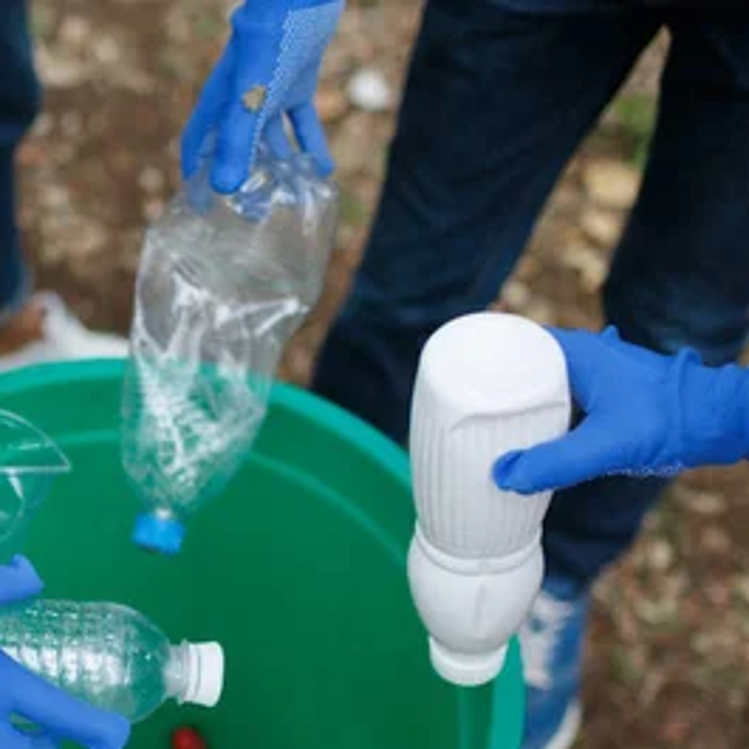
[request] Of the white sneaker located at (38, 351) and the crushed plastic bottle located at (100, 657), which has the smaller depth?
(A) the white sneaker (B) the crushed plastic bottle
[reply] (B) the crushed plastic bottle
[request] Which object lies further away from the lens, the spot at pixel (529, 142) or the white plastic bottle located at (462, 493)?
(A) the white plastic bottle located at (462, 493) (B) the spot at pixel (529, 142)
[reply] (B) the spot at pixel (529, 142)
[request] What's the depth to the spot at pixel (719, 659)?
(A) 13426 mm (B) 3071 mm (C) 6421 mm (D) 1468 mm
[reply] (D) 1468 mm
